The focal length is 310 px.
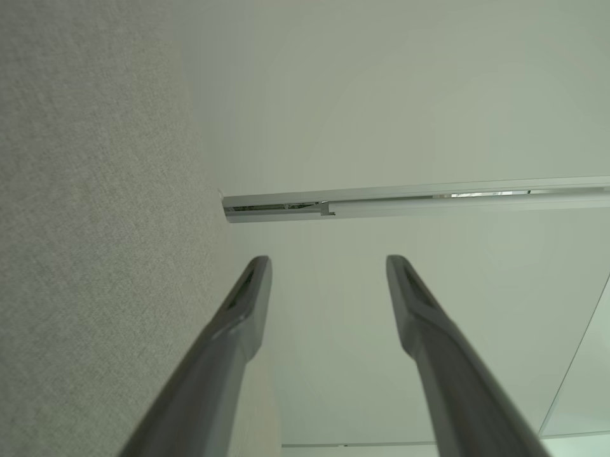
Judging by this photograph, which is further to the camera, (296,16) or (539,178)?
(539,178)

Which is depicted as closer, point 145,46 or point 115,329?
point 115,329

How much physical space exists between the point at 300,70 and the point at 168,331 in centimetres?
55.0

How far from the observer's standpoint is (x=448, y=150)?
2.202 feet

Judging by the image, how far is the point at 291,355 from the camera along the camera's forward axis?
3.265 ft

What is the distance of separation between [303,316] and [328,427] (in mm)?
577

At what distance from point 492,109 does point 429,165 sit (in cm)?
16.8

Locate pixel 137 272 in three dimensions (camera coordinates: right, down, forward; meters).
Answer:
(-0.113, 0.030, 0.221)

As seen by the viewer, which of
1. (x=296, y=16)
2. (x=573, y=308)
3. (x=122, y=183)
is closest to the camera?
(x=122, y=183)

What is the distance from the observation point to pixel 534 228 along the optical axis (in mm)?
731

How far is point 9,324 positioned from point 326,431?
1.311m

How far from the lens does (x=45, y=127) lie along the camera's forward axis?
16.3 cm

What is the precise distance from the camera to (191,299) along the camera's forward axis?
29.1 centimetres

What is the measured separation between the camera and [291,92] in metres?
0.645

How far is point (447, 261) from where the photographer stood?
0.796 metres

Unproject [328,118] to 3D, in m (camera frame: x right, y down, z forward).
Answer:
(0.050, -0.232, 0.663)

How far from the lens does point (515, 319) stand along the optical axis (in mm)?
862

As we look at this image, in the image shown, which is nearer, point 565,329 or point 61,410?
point 61,410

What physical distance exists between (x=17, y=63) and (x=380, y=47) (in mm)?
586

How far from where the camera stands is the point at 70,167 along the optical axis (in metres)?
0.175

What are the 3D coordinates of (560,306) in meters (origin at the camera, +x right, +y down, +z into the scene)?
(0.756, 0.232, 0.828)

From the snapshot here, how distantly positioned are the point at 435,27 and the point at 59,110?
0.625 metres

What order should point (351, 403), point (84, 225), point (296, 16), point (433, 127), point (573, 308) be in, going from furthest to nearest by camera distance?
point (351, 403)
point (573, 308)
point (433, 127)
point (296, 16)
point (84, 225)
